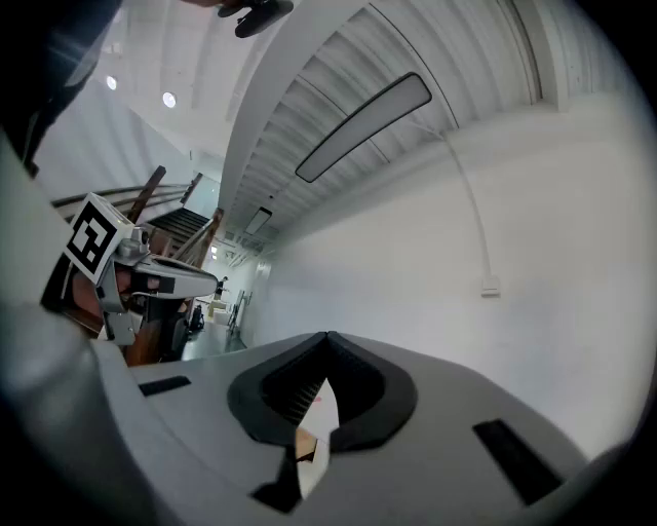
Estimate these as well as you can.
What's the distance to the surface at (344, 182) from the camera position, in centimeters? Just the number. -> 172.2
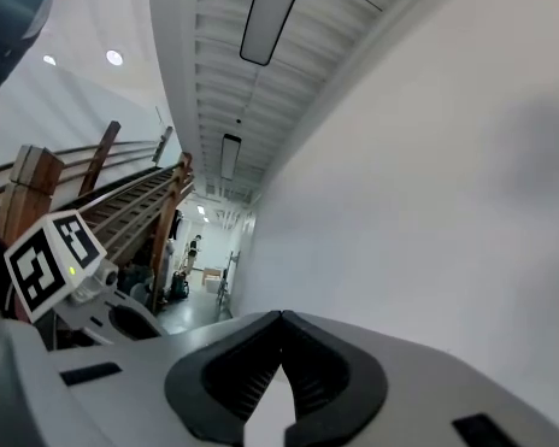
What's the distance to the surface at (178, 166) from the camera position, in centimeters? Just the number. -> 241.3
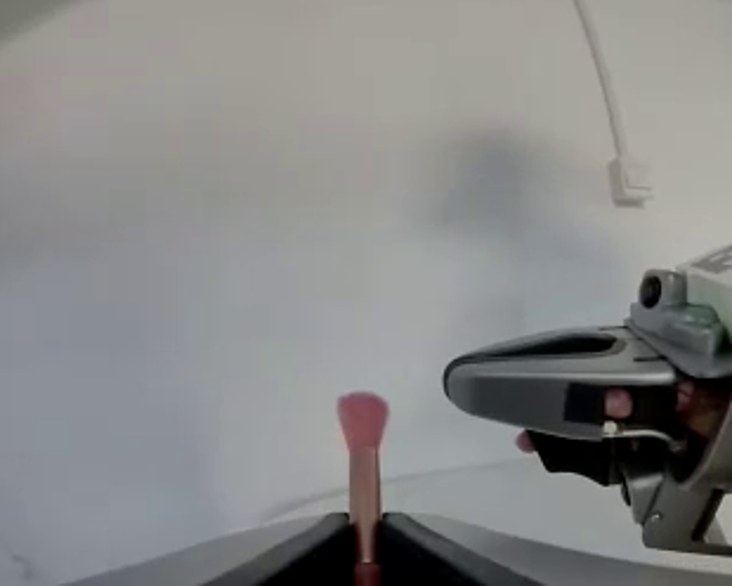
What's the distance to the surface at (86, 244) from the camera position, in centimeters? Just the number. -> 70.6
